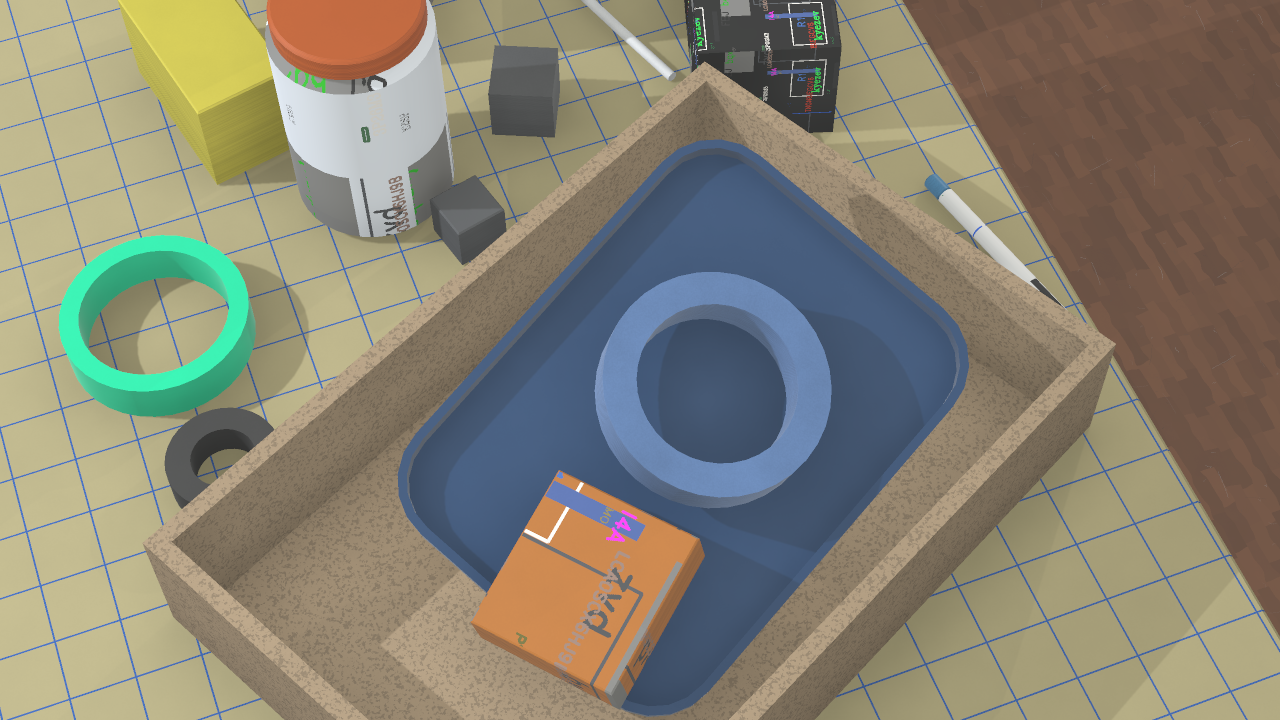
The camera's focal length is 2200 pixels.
From where this photo was taken, how far away is the point at (818, 374)?

roughly 102.1 cm

How much more distant than the box near (589, 588) is the pen near (982, 233)?

roughly 17.2 cm

How far from the pen near (982, 233) is the point at (1128, 373)?

roughly 73.0 cm

What's the 3D distance the box near (589, 588) to the point at (653, 380)?

roughly 11.4 cm

What is the depth value of the point at (1026, 357)?

roughly 108.6 cm

Which lies at a shorter distance from the camera: the tray near (694, 401) or the point at (1055, 120)?

the tray near (694, 401)

In terms of distance to the camera, which is greater: the point at (1128, 373) or the point at (653, 380)?

the point at (1128, 373)

